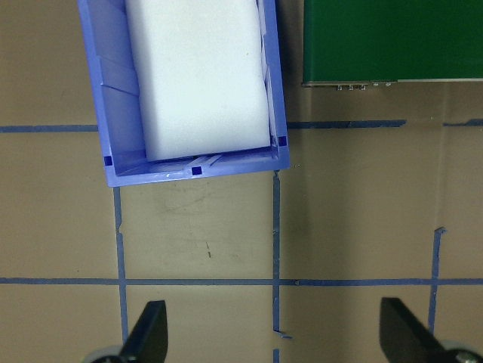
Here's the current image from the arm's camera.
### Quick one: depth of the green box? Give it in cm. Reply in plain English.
Roughly 41.4 cm from the viewpoint.

